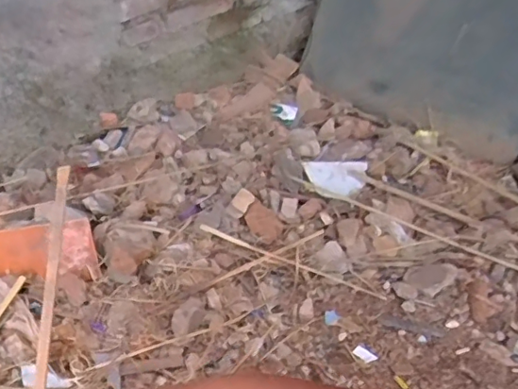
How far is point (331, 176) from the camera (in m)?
1.37
